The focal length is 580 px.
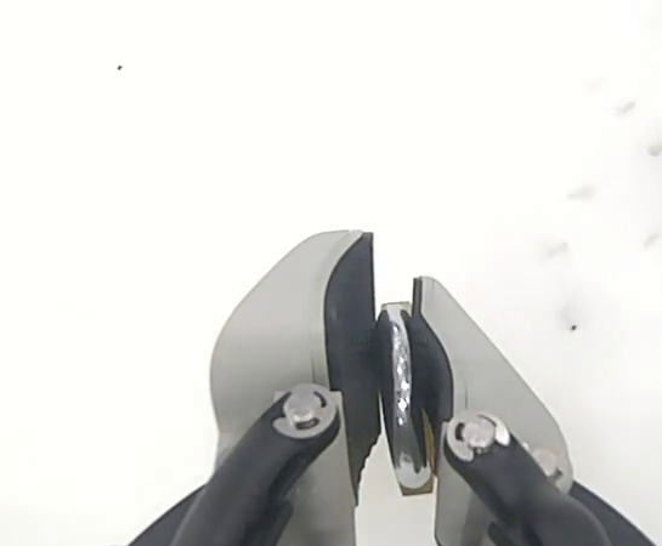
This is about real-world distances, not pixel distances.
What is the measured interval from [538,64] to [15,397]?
0.682 ft

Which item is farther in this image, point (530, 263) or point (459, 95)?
point (459, 95)

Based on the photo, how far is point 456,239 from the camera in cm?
18.4

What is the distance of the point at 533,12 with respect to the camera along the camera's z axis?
20.2cm

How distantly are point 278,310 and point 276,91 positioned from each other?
0.138 metres

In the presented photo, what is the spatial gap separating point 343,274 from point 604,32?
156mm

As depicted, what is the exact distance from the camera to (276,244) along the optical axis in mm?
196

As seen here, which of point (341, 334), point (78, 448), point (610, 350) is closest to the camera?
point (341, 334)

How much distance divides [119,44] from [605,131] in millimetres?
182

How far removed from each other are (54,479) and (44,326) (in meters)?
0.050

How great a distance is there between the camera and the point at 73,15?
24.1 centimetres

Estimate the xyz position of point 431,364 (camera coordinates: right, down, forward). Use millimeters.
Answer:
(18, 16, 102)

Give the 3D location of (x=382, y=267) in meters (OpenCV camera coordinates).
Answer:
(0.016, -0.002, 0.186)

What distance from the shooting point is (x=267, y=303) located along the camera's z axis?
0.096m

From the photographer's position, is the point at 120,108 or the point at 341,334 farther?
the point at 120,108

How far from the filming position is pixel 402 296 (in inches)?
7.15

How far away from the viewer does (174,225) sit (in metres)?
0.205

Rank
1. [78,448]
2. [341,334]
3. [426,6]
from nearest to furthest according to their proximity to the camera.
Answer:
[341,334] → [78,448] → [426,6]

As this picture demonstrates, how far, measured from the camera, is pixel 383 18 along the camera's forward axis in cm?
21.4

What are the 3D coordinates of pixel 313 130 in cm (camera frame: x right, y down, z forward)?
(-0.6, -4.9, 20.6)

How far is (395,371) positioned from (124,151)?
154 millimetres

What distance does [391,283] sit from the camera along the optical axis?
0.603 ft
